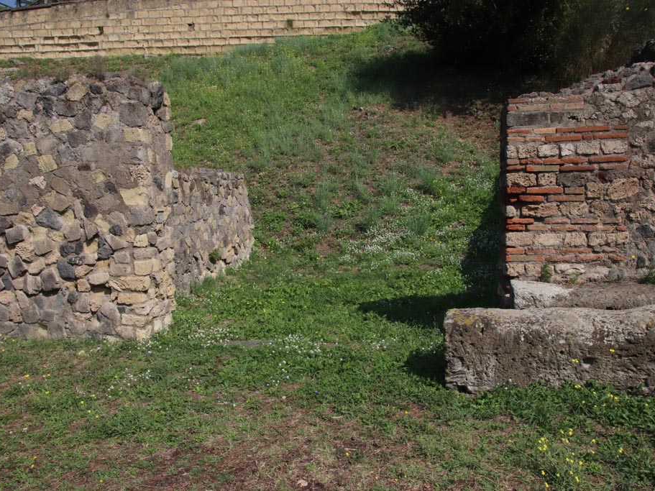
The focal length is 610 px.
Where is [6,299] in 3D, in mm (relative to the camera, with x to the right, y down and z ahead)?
(-3131, 525, 5928)

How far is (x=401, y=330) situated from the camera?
18.4 feet

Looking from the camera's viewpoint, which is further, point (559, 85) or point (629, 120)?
point (559, 85)

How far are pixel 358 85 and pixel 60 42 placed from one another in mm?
12619

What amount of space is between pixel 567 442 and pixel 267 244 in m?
6.66

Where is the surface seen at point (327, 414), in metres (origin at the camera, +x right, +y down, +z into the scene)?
(0.00, 1.12, 4.05)

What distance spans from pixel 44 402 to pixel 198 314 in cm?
215

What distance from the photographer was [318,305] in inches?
262

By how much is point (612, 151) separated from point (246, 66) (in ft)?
42.5

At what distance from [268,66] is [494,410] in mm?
14157

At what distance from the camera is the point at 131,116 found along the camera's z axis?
5.65 m

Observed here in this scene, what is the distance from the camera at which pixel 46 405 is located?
4362 mm

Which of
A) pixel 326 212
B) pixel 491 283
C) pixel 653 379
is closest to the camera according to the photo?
pixel 653 379

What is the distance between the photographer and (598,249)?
5314 mm

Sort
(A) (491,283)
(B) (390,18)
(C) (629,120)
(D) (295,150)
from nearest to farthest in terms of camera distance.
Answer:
(C) (629,120) < (A) (491,283) < (D) (295,150) < (B) (390,18)

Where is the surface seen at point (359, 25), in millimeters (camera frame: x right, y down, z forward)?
(1017, -7076, 19579)

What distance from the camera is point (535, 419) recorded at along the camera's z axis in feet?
12.5

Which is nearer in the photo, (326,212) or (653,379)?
(653,379)

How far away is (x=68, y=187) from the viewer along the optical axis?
5721mm

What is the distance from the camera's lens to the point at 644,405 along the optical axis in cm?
382

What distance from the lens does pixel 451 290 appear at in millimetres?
7028

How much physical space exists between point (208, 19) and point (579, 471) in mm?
19781

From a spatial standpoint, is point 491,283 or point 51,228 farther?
point 491,283
